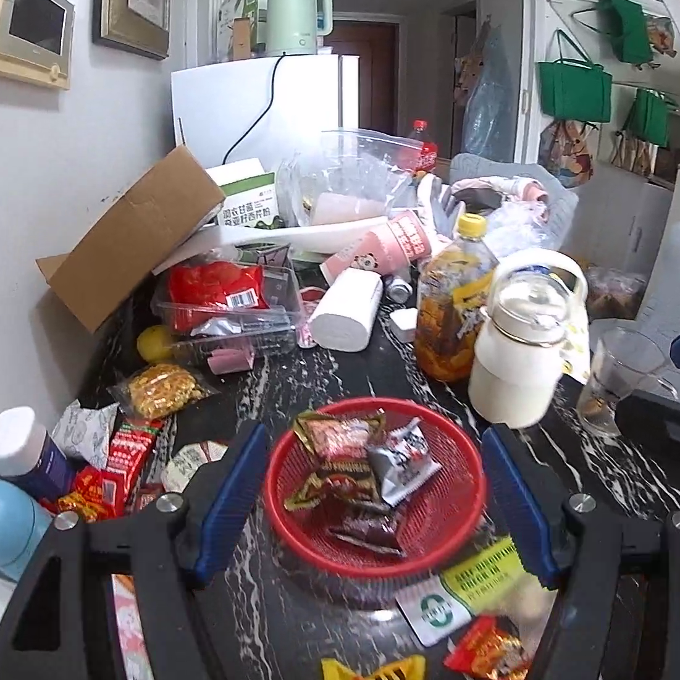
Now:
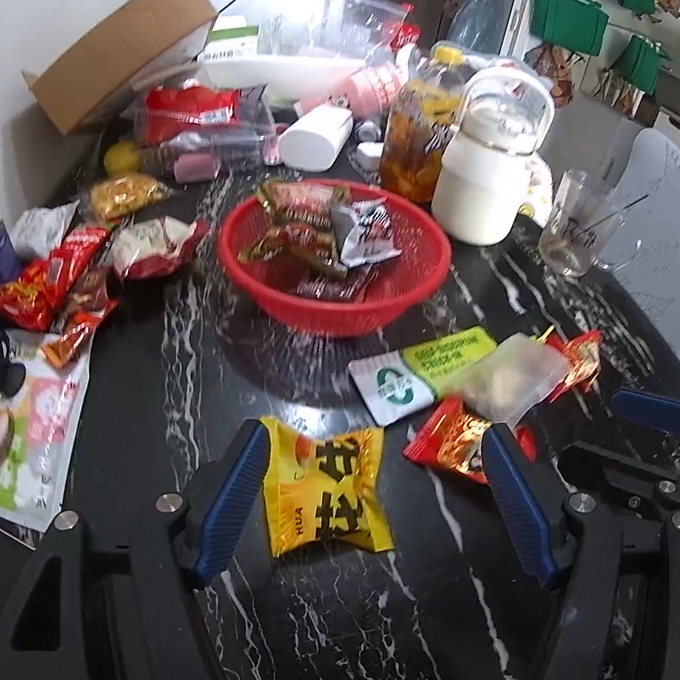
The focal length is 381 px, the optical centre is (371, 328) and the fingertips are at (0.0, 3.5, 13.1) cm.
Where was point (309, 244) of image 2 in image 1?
[350, 490]
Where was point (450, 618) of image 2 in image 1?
out of view
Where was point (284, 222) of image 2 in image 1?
[324, 473]
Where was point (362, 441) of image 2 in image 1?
[407, 670]
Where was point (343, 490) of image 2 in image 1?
out of view
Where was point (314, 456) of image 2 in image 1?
out of view
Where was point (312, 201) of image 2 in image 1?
[349, 446]
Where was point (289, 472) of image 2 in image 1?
out of view
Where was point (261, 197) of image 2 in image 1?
[299, 433]
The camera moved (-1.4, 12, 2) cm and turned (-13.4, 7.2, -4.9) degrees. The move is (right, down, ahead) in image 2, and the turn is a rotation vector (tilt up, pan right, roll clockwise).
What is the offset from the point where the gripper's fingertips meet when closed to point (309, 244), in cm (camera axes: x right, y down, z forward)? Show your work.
Match in image 1: (350, 490)
Lens distortion: too large to triangulate
Estimated depth ~ 27.8 cm
Right of the camera ~ -4.7 cm
Down from the camera ~ -6.3 cm
From the fingertips = (right, down, depth) - fingertips = (-4.7, -6.3, 27.8) - (0.0, 3.5, 13.1) = (-4.7, -9.8, 14.7) cm
Is that point where the fingertips would close? no
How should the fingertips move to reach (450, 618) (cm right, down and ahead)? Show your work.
Match in image 1: out of view, so can't triangulate
Estimated depth ~ 16.3 cm
Right of the camera ~ 4.4 cm
Down from the camera ~ 16.1 cm
From the fingertips = (right, down, depth) - fingertips = (4.4, 16.1, 16.3) - (0.0, 3.5, 13.1) = (4.4, 12.6, 3.2) cm
Is that point where the fingertips would close? no
